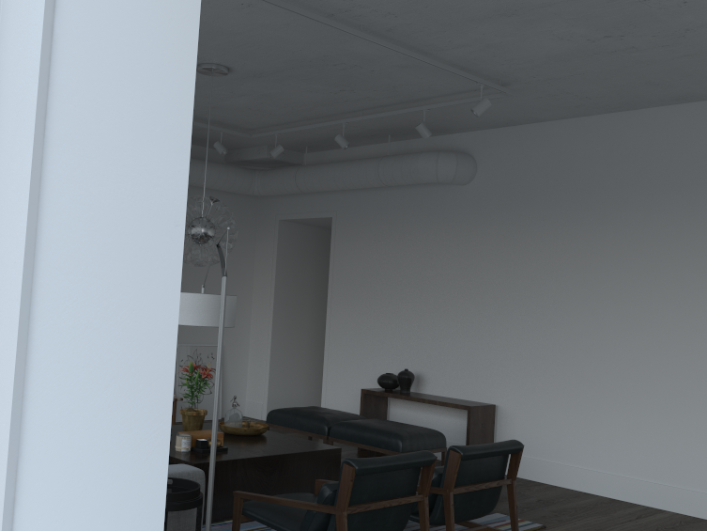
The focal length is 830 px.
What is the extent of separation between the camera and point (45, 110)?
5.34 ft

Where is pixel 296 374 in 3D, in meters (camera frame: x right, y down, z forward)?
(-0.72, 1.36, 10.40)

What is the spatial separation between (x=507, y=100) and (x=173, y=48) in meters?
5.44

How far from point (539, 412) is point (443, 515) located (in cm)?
291

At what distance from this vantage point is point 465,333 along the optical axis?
26.5 feet

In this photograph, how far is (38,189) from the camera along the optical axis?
5.31ft

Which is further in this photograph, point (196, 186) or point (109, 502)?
point (196, 186)

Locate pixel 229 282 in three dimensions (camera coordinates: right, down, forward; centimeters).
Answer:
(-152, 21, 1014)

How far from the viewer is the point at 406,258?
28.5ft

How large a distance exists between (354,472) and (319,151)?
20.2 feet

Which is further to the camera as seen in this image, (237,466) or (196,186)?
(196,186)

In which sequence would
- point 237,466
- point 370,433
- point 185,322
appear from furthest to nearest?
point 370,433 > point 237,466 > point 185,322

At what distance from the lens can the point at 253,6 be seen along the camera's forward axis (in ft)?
16.5

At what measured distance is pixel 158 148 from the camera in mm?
1812

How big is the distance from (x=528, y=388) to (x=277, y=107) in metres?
3.42

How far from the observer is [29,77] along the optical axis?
8.26 feet

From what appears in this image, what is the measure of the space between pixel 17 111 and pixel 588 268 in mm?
5606

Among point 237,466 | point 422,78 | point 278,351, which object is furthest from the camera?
point 278,351

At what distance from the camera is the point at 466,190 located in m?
8.20

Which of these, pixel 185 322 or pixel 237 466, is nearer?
pixel 185 322

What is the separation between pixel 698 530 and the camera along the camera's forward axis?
602 cm

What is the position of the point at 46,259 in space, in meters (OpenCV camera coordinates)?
(-0.61, -0.01, 1.63)

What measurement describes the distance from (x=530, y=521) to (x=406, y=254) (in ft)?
11.2
